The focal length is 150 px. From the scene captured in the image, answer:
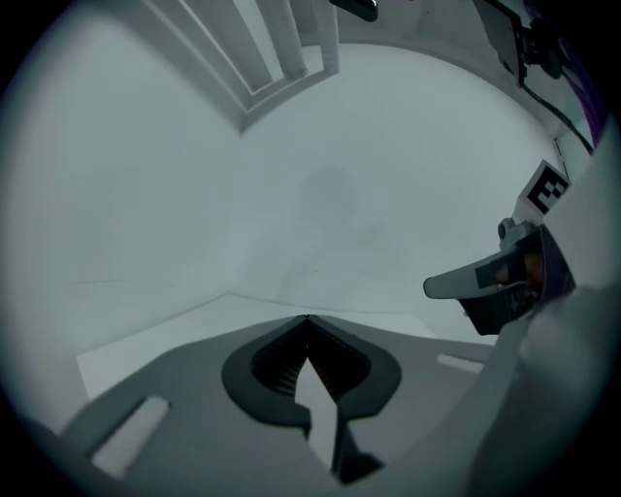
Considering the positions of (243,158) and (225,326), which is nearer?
(225,326)

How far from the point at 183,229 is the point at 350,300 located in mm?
649

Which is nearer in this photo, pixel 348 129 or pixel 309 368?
pixel 309 368

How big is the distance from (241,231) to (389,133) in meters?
0.778

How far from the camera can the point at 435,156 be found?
0.457 m

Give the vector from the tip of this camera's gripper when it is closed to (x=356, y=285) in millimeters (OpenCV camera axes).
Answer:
(168, 94, 427)

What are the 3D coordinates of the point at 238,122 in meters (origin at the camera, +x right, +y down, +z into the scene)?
(-0.369, -0.638, 0.567)

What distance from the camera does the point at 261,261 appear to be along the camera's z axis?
591 mm

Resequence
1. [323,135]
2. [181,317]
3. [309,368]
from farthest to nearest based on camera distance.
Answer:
[323,135] > [181,317] > [309,368]

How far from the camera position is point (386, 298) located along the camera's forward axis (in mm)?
517

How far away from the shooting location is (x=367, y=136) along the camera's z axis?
1.673 ft

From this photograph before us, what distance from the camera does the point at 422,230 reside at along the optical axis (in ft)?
1.587

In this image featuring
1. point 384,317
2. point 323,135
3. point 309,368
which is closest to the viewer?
point 309,368

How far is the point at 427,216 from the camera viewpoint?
47.8 cm

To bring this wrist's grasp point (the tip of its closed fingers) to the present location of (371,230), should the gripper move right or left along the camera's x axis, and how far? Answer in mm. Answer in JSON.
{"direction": "right", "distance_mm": 219}

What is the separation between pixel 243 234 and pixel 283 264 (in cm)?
22.5

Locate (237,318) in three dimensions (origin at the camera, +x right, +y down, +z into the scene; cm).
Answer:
(-23.7, 23.1, 41.7)

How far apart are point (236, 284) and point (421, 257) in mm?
786

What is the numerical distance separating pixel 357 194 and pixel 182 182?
618 mm

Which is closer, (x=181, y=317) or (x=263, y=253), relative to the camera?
(x=181, y=317)

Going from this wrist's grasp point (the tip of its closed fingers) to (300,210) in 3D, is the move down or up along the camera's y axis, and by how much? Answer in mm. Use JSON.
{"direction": "up", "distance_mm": 200}

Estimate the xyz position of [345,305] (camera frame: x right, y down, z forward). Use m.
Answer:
(0.139, 0.228, 0.545)

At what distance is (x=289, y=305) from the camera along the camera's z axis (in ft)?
1.871

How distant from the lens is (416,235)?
489 mm

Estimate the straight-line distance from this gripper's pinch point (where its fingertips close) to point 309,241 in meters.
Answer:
0.458

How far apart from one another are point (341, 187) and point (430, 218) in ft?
1.235

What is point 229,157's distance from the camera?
0.564 metres
